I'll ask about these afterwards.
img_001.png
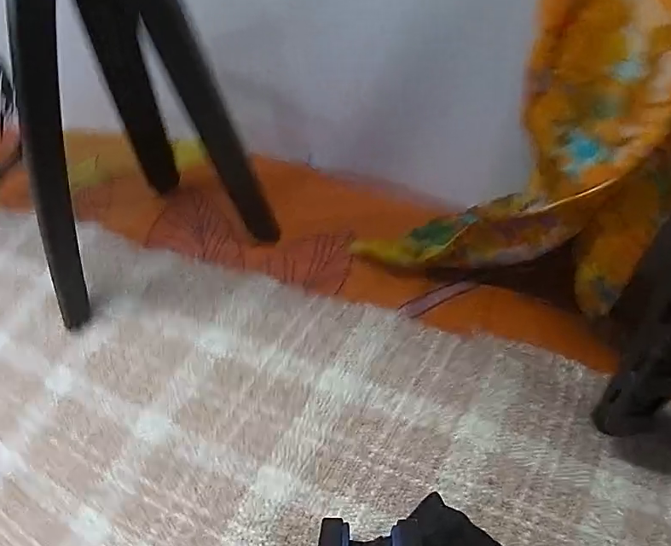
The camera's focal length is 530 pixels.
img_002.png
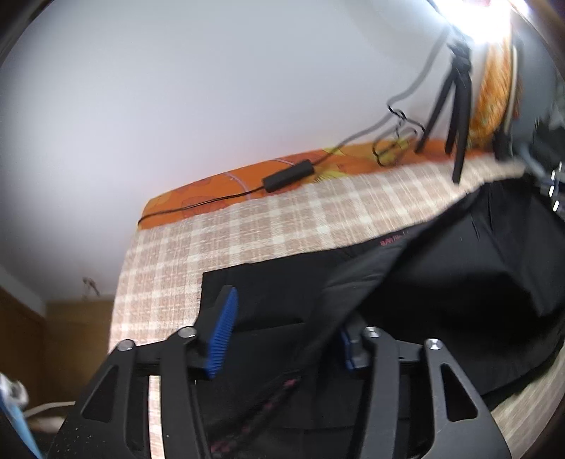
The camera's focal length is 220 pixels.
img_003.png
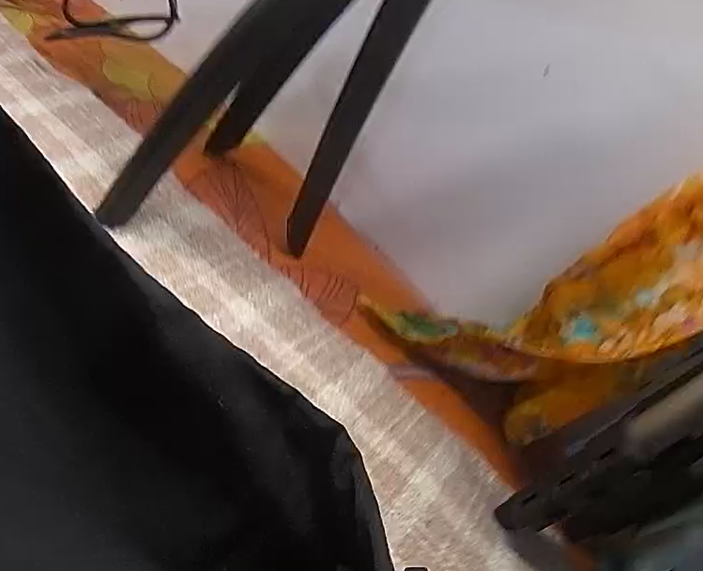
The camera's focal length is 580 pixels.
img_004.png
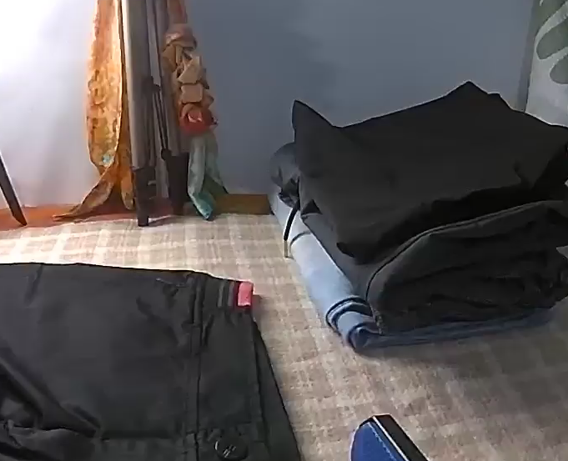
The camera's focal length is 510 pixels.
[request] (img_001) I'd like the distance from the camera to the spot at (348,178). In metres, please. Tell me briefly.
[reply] The depth is 0.237 metres.
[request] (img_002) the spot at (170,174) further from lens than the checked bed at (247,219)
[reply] Yes.
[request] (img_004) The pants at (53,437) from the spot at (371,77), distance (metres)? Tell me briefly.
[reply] Estimated: 0.558 metres.
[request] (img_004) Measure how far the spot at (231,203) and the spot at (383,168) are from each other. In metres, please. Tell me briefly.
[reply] They're about 0.262 metres apart.
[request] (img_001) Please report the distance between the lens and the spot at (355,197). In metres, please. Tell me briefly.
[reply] Depth: 0.231 metres.
